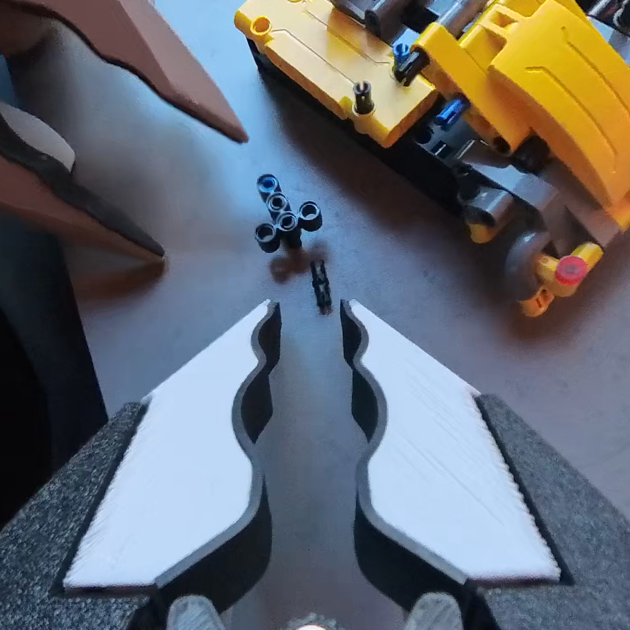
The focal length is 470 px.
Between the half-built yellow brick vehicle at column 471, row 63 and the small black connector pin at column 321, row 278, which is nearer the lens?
the half-built yellow brick vehicle
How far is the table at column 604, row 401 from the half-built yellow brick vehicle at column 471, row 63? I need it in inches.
4.1 in
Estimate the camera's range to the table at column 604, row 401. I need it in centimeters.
14.1 cm
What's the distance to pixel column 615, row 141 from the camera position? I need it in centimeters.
12.7 cm
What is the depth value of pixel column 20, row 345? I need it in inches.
10.5 in
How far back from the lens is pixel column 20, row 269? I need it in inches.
11.0 in
